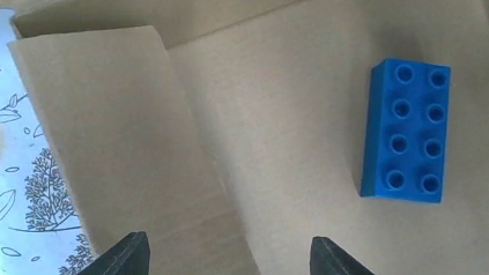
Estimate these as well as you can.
Which half of a mirrored copy of this photo contains the small blue brick at column 408, row 83, right or left?
A) left
B) right

A

To centre the small blue brick at column 408, row 83 in view, should the wrist camera pan left or right?
A) left
B) right

B

